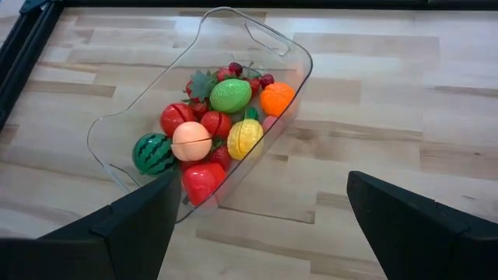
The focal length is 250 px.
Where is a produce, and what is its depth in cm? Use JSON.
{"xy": [230, 93], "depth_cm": 35.3}
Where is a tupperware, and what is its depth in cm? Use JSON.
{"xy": [232, 38], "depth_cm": 45.0}
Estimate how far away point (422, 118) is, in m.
0.351
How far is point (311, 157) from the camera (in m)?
0.358
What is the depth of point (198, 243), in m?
0.342
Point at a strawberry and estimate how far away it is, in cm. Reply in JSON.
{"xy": [220, 156], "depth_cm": 34.6}
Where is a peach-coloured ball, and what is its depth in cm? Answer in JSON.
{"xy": [191, 146], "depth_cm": 31.5}
